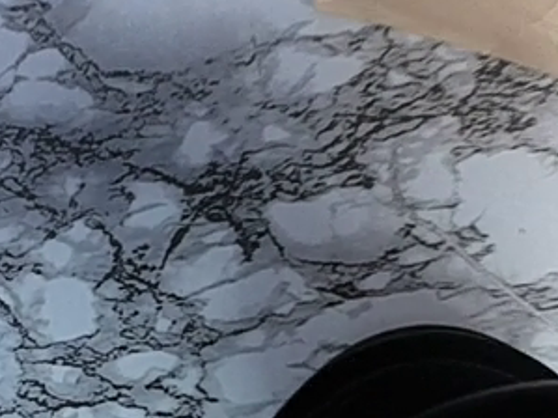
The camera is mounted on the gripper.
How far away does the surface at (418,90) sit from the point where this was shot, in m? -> 0.189 m
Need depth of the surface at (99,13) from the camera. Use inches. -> 7.7 in
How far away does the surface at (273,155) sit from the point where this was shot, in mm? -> 191 mm
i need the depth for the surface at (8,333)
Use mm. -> 197 mm
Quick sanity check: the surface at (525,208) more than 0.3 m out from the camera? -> No
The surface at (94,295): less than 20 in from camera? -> Yes
